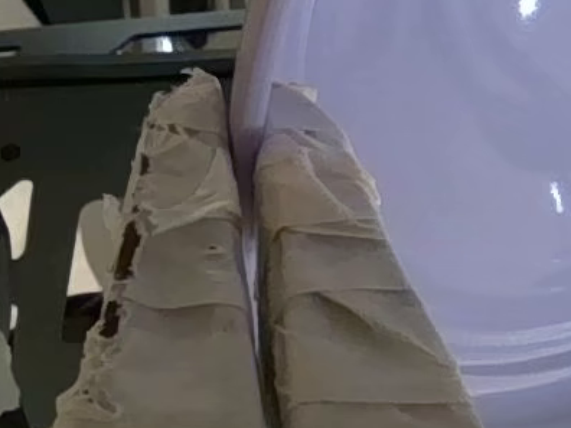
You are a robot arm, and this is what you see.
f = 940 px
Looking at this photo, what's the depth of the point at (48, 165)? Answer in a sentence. Relative to the camera, the point at (48, 165) sits at a depth of 25.9 cm.
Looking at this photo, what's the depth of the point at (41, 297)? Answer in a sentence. Relative to the camera, the point at (41, 297) sits at a depth of 29.1 cm.
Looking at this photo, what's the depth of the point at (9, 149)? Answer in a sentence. Relative to the camera, the point at (9, 149) sits at a depth of 25.5 cm.
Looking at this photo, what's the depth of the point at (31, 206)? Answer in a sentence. Relative to the camera, the point at (31, 206) sits at a depth of 26.7 cm.
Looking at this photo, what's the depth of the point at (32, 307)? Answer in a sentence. Relative to the camera, the point at (32, 307) sits at a depth of 29.2 cm.
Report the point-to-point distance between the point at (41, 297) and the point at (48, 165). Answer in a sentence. The point at (41, 297) and the point at (48, 165) are 5.2 cm apart.
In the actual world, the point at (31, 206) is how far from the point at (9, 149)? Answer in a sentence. The point at (31, 206) and the point at (9, 149) are 2.0 cm apart.
